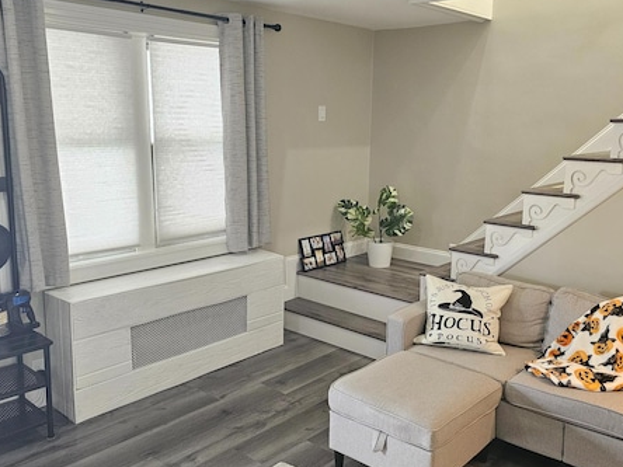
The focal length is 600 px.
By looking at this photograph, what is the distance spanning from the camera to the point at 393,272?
191 inches

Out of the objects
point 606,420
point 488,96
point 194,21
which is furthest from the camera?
point 488,96

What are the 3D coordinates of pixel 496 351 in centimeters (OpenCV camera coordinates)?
(95, 61, 307)

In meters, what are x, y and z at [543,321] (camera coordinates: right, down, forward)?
(1.25, 0.48, 3.20)

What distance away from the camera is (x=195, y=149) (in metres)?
4.08

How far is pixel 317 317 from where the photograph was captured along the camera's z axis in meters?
4.43

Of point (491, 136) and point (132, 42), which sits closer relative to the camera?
point (132, 42)

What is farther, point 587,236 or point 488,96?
point 488,96

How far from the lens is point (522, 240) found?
3.50m

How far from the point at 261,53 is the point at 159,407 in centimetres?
240

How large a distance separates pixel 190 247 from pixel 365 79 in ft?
7.42

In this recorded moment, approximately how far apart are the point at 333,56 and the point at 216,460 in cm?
329

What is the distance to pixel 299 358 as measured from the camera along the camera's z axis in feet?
13.6

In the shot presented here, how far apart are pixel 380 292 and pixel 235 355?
1.11 m

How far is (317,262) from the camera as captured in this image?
4.96 meters

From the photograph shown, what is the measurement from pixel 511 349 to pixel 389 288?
1360 mm

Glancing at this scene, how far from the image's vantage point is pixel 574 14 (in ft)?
13.4

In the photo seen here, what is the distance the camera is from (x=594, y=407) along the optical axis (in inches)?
99.4

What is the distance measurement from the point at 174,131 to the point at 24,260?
1.24 metres

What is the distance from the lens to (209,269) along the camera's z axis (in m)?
3.93

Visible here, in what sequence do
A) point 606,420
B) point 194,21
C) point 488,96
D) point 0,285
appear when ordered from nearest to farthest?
point 606,420 → point 0,285 → point 194,21 → point 488,96

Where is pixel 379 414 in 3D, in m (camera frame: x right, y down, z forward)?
(0.29, 0.76, 2.55)
